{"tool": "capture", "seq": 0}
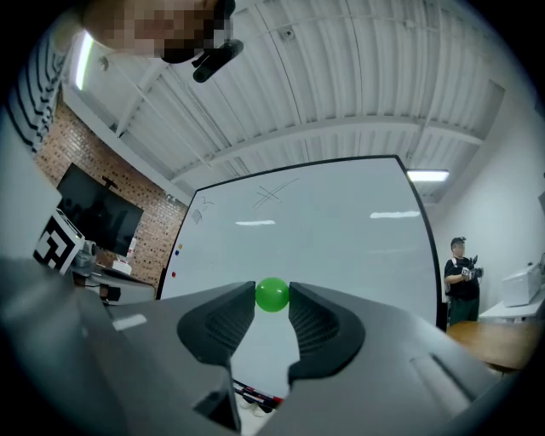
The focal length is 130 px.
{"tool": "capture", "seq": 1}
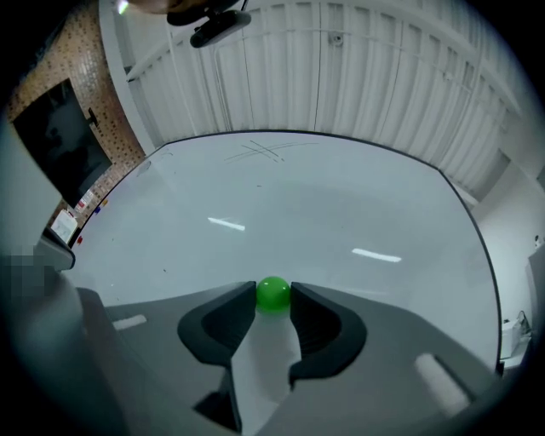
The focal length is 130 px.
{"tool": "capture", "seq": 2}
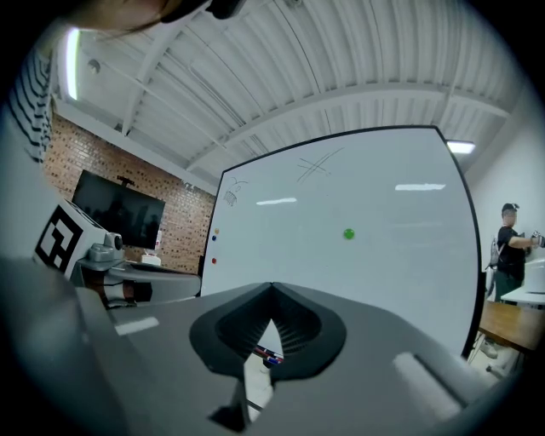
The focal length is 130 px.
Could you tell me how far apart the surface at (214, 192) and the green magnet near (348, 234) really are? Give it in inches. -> 129.4
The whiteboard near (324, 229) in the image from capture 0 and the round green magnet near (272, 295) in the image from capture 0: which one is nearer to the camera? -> round green magnet
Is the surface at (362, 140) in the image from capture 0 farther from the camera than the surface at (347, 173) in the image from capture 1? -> Yes
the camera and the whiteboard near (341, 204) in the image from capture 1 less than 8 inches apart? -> Yes
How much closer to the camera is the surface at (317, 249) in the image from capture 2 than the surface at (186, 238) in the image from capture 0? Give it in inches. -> 10.1
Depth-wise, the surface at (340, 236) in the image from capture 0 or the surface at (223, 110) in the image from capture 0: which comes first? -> surface at (340, 236) in the image from capture 0
